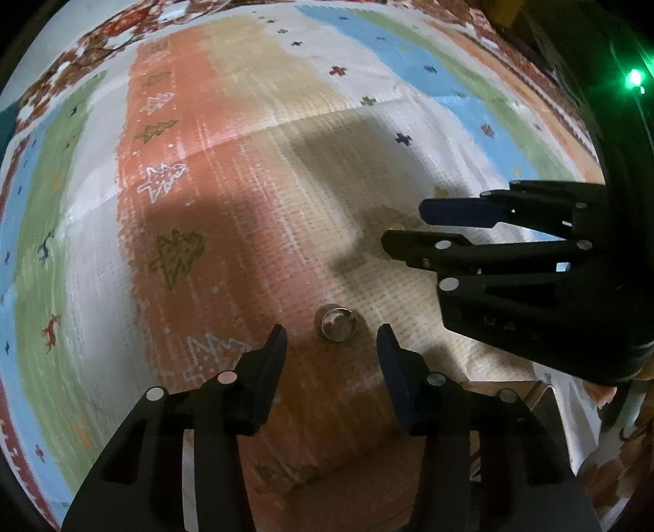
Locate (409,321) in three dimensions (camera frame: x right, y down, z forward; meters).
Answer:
(0.046, 0.030, 0.140)

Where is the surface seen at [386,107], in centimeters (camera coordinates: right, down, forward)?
(5.1, -15.3, 19.6)

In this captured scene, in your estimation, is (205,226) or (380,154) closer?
(205,226)

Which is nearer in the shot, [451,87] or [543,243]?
[543,243]

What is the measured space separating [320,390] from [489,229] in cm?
17.0

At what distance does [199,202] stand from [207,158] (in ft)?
0.131

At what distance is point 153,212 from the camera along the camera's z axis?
138 mm

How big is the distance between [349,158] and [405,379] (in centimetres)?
15.3

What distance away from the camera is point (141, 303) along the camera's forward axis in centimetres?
12.0

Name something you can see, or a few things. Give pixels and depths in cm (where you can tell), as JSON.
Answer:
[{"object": "striped woven cloth", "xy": [245, 172], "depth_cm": 15.6}, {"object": "silver ring", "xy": [336, 323]}]

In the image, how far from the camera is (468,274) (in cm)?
8.5

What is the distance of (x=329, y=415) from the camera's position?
11.9 centimetres

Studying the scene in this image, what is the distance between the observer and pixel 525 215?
0.345 feet

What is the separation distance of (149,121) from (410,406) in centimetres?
28.9

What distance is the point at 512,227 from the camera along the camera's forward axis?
173 millimetres

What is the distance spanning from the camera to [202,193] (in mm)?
147

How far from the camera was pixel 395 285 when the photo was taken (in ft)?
0.480

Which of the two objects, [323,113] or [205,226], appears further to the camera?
[323,113]
